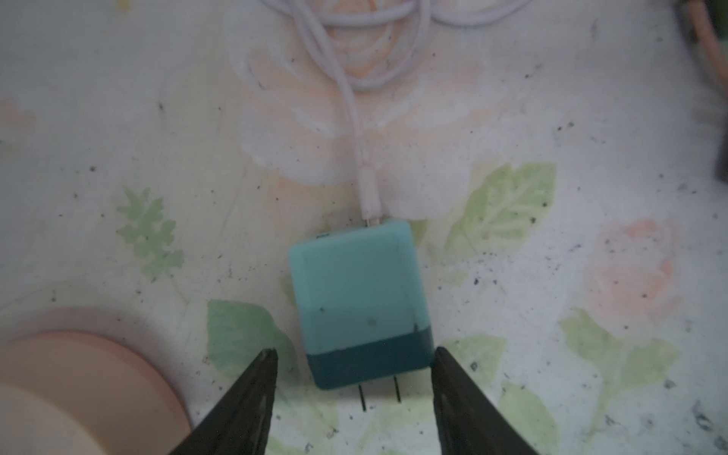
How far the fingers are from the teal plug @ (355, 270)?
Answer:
1.6 inches
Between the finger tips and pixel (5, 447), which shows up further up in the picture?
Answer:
the finger tips
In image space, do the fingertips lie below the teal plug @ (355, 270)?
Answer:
yes
